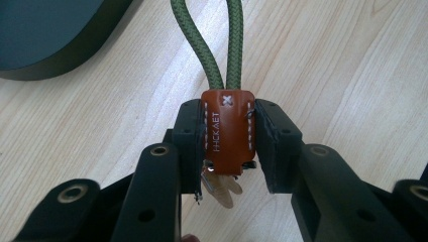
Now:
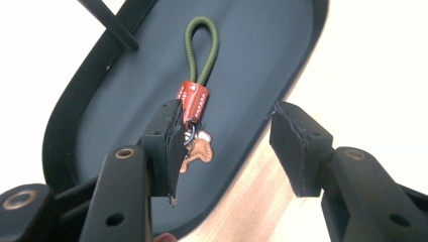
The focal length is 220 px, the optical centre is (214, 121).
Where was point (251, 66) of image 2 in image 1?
out of view
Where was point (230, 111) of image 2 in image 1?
out of view
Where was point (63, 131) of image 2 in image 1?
out of view
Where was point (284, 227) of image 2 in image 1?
[176, 68]
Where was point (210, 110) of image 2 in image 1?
out of view
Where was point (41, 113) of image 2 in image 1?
out of view
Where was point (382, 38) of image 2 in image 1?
out of view
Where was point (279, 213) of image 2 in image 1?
[171, 55]
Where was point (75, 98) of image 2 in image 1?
out of view
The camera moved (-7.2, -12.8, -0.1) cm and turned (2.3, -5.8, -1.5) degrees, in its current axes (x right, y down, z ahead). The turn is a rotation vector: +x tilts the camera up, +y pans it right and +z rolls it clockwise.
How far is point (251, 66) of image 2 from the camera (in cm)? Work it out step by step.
Match in image 1: out of view, so can't triangulate
Estimated depth ≈ 20.1 cm
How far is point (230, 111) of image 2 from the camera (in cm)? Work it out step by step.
Match in image 1: out of view, so can't triangulate
Estimated depth ≈ 19.8 cm
